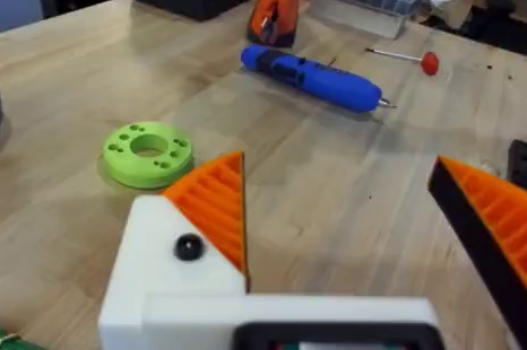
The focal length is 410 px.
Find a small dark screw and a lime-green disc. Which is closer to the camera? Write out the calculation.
Small dark screw: at (189, 244), depth ≈ 13.4 cm
Lime-green disc: at (148, 147), depth ≈ 43.6 cm
Depths: 13.4 < 43.6
Closer to the camera: small dark screw
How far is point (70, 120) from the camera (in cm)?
46.4
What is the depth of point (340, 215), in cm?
40.1
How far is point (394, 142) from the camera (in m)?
0.52
